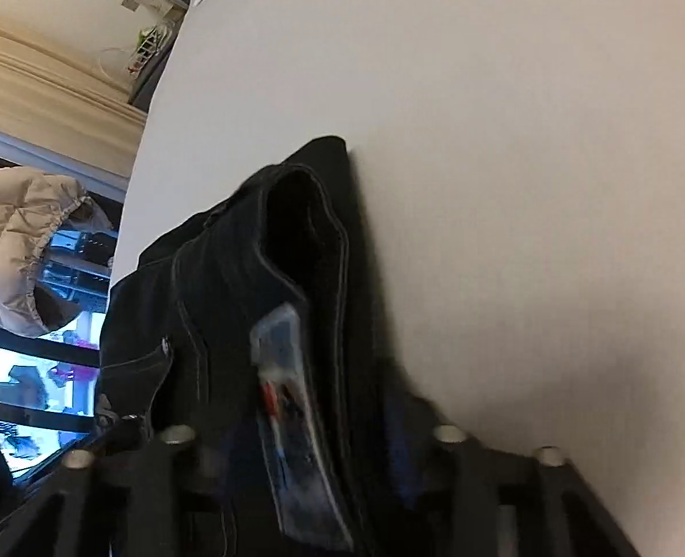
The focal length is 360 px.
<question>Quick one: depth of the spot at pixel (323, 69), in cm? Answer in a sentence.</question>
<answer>The z-distance from the camera to the spot at pixel (323, 69) is 20.1cm.</answer>
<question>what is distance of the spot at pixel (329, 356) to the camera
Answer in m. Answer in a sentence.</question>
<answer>From the lens, the spot at pixel (329, 356) is about 0.113m away.</answer>
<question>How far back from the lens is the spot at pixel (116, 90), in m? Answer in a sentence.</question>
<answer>From the lens, the spot at pixel (116, 90) is about 1.198m away.</answer>
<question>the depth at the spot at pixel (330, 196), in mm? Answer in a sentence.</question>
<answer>The z-distance from the camera to the spot at pixel (330, 196) is 146mm.</answer>
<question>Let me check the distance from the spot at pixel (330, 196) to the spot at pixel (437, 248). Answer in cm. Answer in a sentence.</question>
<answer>The spot at pixel (330, 196) and the spot at pixel (437, 248) are 5.0cm apart.</answer>
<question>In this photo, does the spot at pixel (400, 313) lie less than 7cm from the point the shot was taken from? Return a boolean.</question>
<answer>false</answer>
